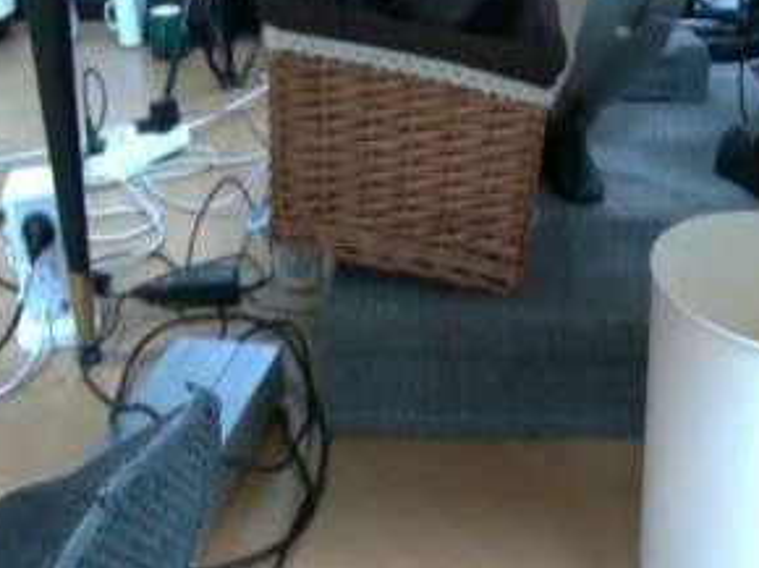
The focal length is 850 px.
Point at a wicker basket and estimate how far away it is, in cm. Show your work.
Position in the image: (406, 155)
Endpoints: (273, 138), (535, 190)
Span in pixels = sqrt((535 - 273)^2 + (190 - 138)^2) = 267 px
Physical span ≈ 29.0 cm
Depth = focal length * physical span / span in pixels = 850 * 29.0 / 267 = 92.3 cm
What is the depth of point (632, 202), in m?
1.223
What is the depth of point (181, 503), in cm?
11.4
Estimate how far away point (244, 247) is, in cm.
136.2
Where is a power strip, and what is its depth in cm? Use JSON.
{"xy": [27, 192], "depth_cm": 105.7}
